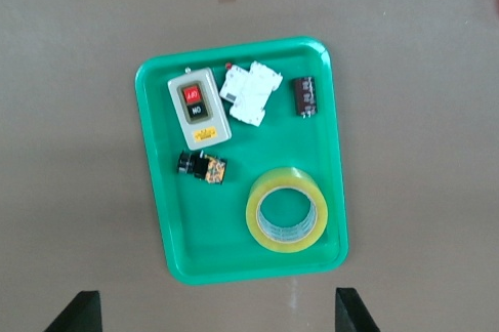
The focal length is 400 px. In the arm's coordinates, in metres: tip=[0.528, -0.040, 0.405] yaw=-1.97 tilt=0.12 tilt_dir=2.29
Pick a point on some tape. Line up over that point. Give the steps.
Tape: at (279, 239)
Spot straight below the gripper: (253, 133)
Gap right in the picture: about 0.035 m
Gap up in the picture: about -0.142 m
Picture right, in the arm's axes = (cos(yaw), sin(yaw)) = (cos(-1.97), sin(-1.97)) = (-0.389, -0.921)
Picture up, in the arm's axes = (-sin(yaw), cos(yaw)) = (0.921, -0.389)
Move = gap right * picture right + gap up * picture up = 0.035 * (-0.389, -0.921) + (-0.142) * (0.921, -0.389) = (-0.144, 0.023) m
Goal = tip + move = (0.528, -0.040) + (-0.144, 0.023) = (0.384, -0.017) m
Length of the move = sqrt((-0.144)^2 + 0.023^2) = 0.146 m
Lined up before moving (within 0.02 m)? 0.146 >= 0.02, so no
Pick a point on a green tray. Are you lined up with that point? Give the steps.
Green tray: at (211, 247)
Spot straight below the gripper: (253, 133)
Gap right in the picture: about -0.066 m
Gap up in the picture: about -0.173 m
Picture right, in the arm's axes = (cos(yaw), sin(yaw)) = (cos(-1.97), sin(-1.97)) = (-0.389, -0.921)
Picture up, in the arm's axes = (-sin(yaw), cos(yaw)) = (0.921, -0.389)
Move = gap right * picture right + gap up * picture up = -0.066 * (-0.389, -0.921) + (-0.173) * (0.921, -0.389) = (-0.134, 0.128) m
Goal = tip + move = (0.528, -0.040) + (-0.134, 0.128) = (0.394, 0.088) m
Length of the move = sqrt((-0.134)^2 + 0.128^2) = 0.185 m
Lined up (within 0.02 m)? 0.185 >= 0.02, so no
